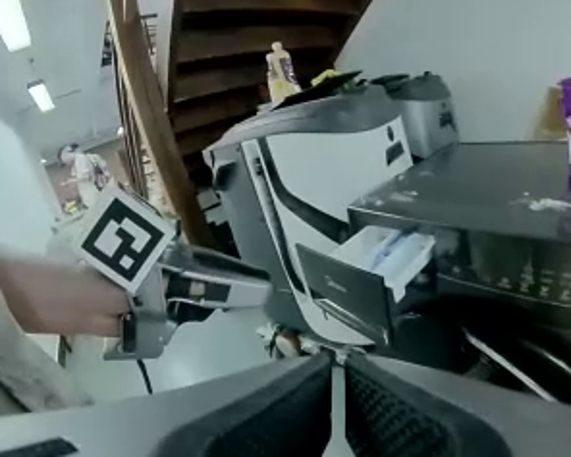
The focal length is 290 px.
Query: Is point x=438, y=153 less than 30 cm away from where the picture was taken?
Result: nope
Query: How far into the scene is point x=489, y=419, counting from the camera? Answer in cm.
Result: ~5.3 cm
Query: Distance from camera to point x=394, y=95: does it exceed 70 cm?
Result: yep
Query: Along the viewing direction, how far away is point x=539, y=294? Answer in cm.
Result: ~31.1 cm
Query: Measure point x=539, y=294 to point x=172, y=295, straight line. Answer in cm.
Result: ~46.2 cm
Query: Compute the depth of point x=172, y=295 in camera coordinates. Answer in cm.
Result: ~26.8 cm
